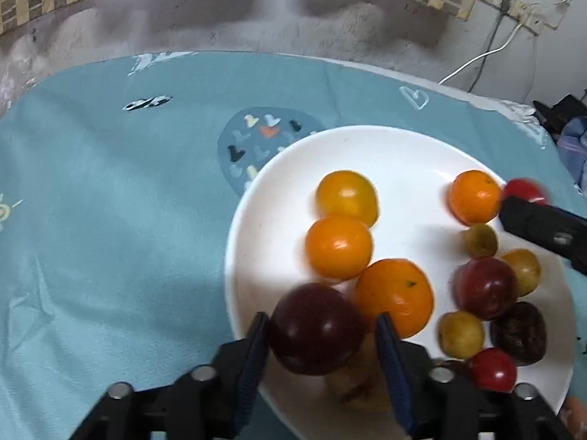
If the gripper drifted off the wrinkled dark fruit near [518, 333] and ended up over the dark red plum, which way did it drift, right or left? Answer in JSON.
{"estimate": "left"}
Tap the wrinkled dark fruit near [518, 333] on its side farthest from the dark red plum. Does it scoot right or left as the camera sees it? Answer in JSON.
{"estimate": "left"}
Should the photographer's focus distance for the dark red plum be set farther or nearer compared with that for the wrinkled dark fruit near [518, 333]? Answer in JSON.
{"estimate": "nearer"}
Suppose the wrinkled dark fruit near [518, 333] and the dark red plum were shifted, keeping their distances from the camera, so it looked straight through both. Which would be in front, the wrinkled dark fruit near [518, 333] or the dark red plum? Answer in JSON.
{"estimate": "the dark red plum"}
